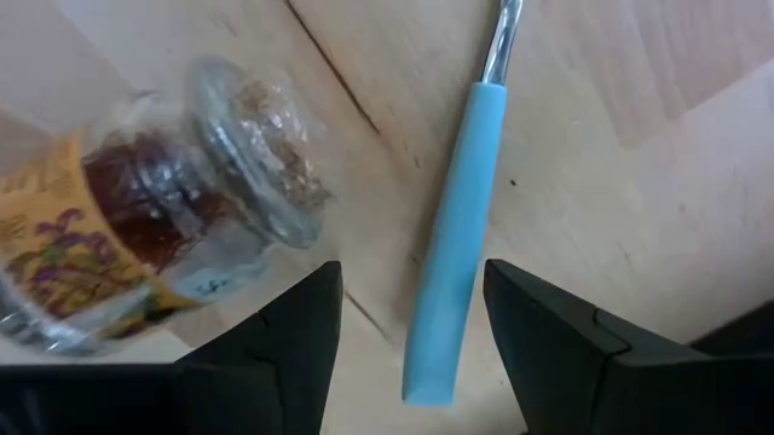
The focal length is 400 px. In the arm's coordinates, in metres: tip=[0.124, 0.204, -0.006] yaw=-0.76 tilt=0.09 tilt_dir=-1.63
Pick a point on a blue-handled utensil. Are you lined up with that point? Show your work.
Blue-handled utensil: pixel (454, 243)
Going straight down, the gripper lands at: (423, 281)
Gap right in the image ≈ 0.007 m
Gap up in the image ≈ 0.013 m
Image right, in the arm's axes = (cos(yaw), sin(yaw)) = (cos(-0.76), sin(-0.76)) = (0.725, -0.689)
Image up, in the arm's axes = (-sin(yaw), cos(yaw)) = (0.689, 0.725)
Move = gap right × image right + gap up × image up = 0.007 × (0.725, -0.689) + 0.013 × (0.689, 0.725) = (0.014, 0.005) m
Goal = tip + move = (0.124, 0.204) + (0.014, 0.005) = (0.138, 0.209) m
Length of the move = √(0.014² + 0.005²) = 0.015 m
Lined up (within 0.02 m)? 0.015 < 0.02, so yes
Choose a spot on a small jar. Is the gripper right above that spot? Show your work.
Small jar: pixel (146, 243)
Going straight down, the gripper lands at: (423, 281)
Gap right in the image ≈ -0.053 m
Gap up in the image ≈ 0.030 m
Image right, in the arm's axes = (cos(yaw), sin(yaw)) = (cos(-0.76), sin(-0.76)) = (0.725, -0.689)
Image up, in the arm's axes = (-sin(yaw), cos(yaw)) = (0.689, 0.725)
Move = gap right × image right + gap up × image up = -0.053 × (0.725, -0.689) + 0.030 × (0.689, 0.725) = (-0.018, 0.058) m
Goal = tip + move = (0.124, 0.204) + (-0.018, 0.058) = (0.106, 0.262) m
Length of the move = √((-0.018)² + 0.058²) = 0.061 m
Lined up (within 0.02 m)? 0.061 ≥ 0.02, so no
